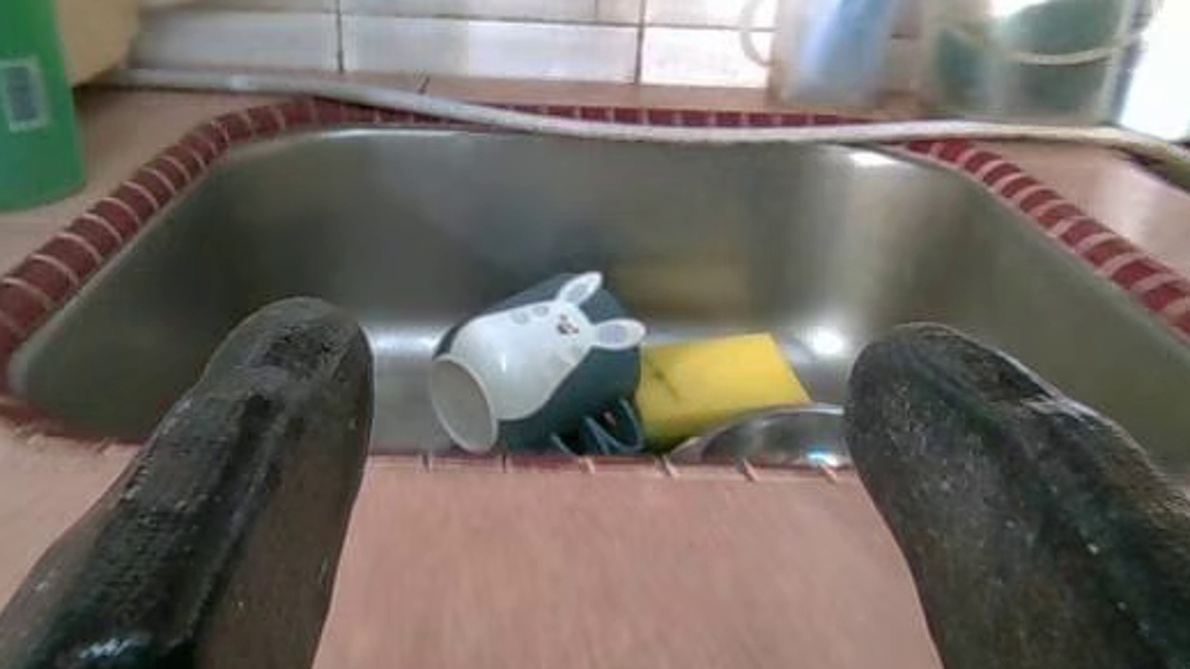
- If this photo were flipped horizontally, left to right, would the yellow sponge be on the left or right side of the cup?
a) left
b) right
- a
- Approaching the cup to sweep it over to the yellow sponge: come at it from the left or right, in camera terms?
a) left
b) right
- a
